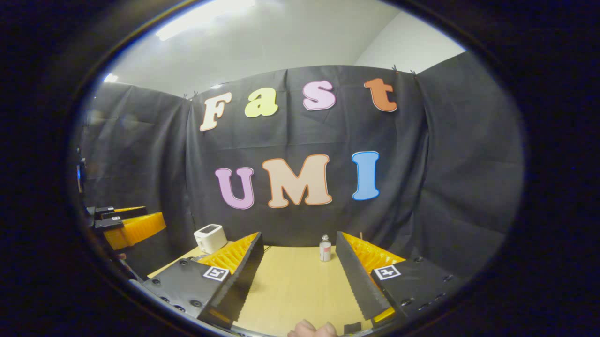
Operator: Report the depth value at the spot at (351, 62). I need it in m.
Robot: 1.204m.
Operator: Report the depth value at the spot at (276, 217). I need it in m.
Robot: 0.862m.
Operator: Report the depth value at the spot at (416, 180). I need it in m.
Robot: 0.737m.
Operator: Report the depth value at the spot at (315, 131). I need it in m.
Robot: 0.789m.
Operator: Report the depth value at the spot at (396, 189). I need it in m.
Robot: 0.756m.
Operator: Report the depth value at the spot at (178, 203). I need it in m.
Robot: 0.820m.
